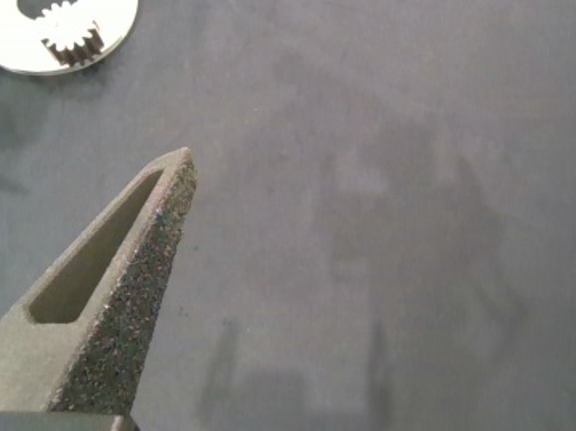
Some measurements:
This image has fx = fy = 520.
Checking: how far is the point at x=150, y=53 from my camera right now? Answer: Roughly 436 millimetres.
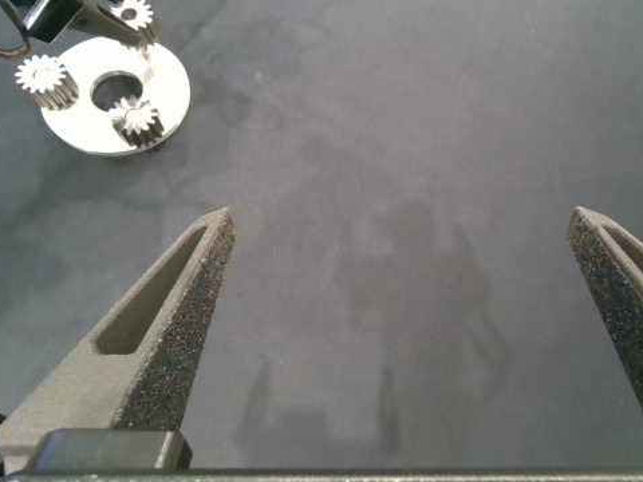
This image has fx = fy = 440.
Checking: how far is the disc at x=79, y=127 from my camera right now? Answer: Roughly 437 millimetres.
